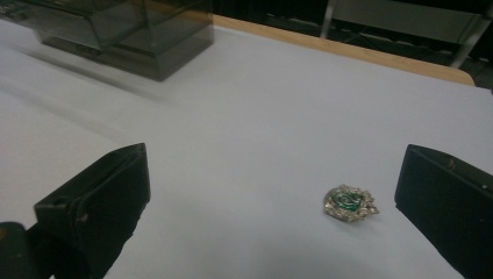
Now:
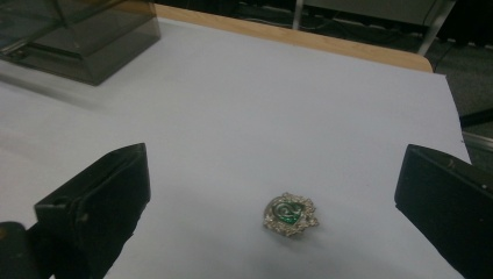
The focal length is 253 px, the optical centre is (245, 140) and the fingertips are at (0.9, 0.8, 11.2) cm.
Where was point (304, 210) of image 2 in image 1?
[363, 200]
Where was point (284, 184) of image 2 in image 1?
[335, 179]
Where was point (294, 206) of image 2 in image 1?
[353, 196]
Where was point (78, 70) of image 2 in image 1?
[145, 67]
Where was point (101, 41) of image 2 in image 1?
[169, 42]
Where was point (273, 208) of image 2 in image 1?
[332, 197]
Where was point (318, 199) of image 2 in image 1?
[372, 193]
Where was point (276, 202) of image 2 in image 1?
[334, 192]
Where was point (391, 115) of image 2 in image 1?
[434, 123]
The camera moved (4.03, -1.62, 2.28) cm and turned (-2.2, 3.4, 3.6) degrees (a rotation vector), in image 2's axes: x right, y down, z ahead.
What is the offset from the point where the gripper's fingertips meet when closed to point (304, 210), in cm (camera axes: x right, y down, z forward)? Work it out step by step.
Same point in image 1: (363, 200)
Lens distortion: small
With the camera's turn undone = (363, 200) rotated by (2.2, -3.4, -3.6) degrees = (347, 182)
Disparity in x = 347 - 304 = 43 px
Pixels from centre = 347 - 245 = 102 px
Depth = (focal length * move right - pixels from centre * move ahead) / disparity = (253 * 4.03 - 102 * 2.28) / 43 = (1019.59 - 232.56) / 43 = 787.03 / 43 = 18.3 cm
Right of the camera = (x - centre x) * depth / focal length = (304 - 245) * 18.3 / 253 = 4.3 cm
Down from the camera = (y - centre y) * depth / focal length = (210 - 140) * 18.3 / 253 = 5.1 cm
From the fingertips = (right, down, depth) - fingertips = (4.3, 5.1, 18.3) - (0.9, 0.8, 11.2) = (3.4, 4.3, 7.1) cm
Would closing now pinch that exact spot? no
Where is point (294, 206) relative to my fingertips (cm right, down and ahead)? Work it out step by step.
Same point in image 1: (353, 196)
Lens distortion: small
With the camera's turn undone = (353, 196) rotated by (2.2, -3.4, -3.6) degrees = (338, 179)
Disparity in x = 338 - 294 = 44 px
Pixels from centre = 338 - 245 = 93 px
Depth = (focal length * move right - pixels from centre * move ahead) / disparity = (253 * 4.03 - 93 * 2.28) / 44 = (1019.59 - 212.04) / 44 = 807.55 / 44 = 18.4 cm
Right of the camera = (x - centre x) * depth / focal length = (294 - 245) * 18.4 / 253 = 3.6 cm
Down from the camera = (y - centre y) * depth / focal length = (206 - 140) * 18.4 / 253 = 4.8 cm
From the fingertips = (right, down, depth) - fingertips = (3.6, 4.8, 18.4) - (0.9, 0.8, 11.2) = (2.7, 4.0, 7.2) cm
Would closing now pinch that exact spot? no
